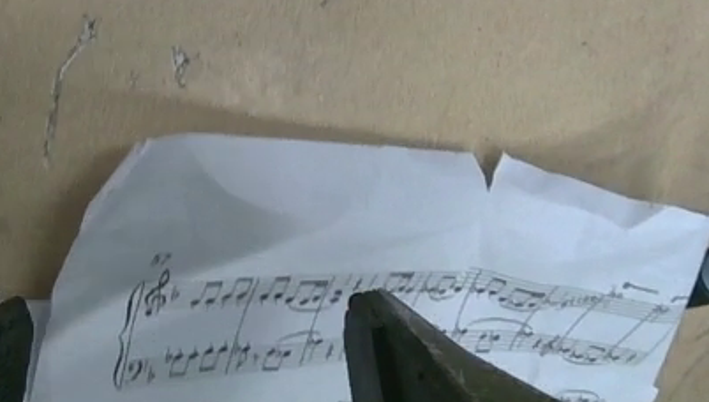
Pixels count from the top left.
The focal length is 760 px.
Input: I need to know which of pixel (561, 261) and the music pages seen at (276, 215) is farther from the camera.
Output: Pixel (561, 261), I'd say.
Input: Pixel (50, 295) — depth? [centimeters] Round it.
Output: 15 cm, roughly.
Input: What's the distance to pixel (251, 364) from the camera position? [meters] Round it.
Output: Estimated at 0.19 m.
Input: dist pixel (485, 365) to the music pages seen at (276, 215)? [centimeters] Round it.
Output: Roughly 8 cm in a straight line.
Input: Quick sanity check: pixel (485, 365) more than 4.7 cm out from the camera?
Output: yes
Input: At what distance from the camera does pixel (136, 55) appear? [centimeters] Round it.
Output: Pixel (136, 55) sits about 14 cm away.
